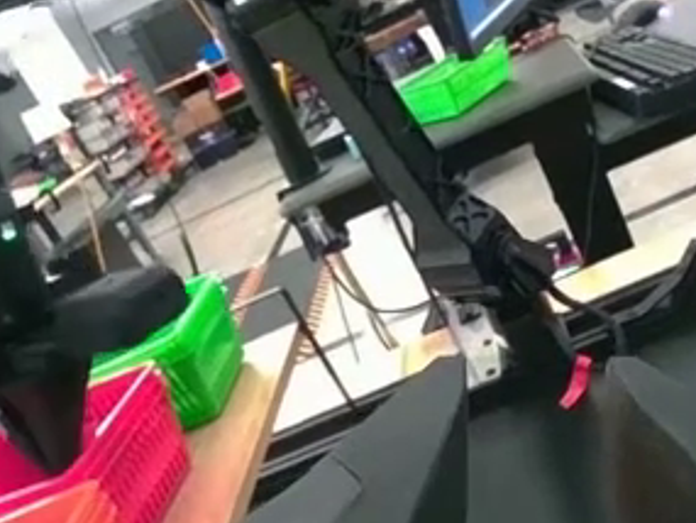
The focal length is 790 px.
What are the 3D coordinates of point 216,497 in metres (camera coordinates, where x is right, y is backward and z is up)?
(-0.075, -0.479, -0.137)

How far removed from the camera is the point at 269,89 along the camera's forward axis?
106.2 cm

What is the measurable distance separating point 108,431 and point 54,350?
0.235 ft

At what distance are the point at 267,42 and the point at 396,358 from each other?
39.6 centimetres

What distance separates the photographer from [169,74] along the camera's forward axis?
15.806 feet

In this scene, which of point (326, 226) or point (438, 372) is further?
point (326, 226)

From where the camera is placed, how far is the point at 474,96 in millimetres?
1055

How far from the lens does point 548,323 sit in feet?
2.158

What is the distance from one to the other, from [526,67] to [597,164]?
0.198m

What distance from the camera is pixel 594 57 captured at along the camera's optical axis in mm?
1169

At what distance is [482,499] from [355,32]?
0.348m

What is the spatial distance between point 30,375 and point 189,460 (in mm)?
151

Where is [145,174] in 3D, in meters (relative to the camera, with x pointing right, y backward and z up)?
(-1.174, -4.903, 0.517)

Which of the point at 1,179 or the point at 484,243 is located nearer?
the point at 1,179

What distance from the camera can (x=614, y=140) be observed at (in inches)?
38.19

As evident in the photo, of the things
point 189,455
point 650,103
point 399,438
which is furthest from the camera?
point 650,103

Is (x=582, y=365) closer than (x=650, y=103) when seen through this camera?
Yes

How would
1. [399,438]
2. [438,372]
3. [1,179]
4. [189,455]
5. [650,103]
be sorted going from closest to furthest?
[399,438] < [438,372] < [1,179] < [189,455] < [650,103]

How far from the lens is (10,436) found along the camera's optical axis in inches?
17.25

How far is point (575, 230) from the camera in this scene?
1048 mm

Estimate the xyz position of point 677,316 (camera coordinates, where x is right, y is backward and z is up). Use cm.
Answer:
(28.0, -63.9, -4.7)

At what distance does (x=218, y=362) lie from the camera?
586 millimetres

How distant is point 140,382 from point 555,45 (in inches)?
34.23
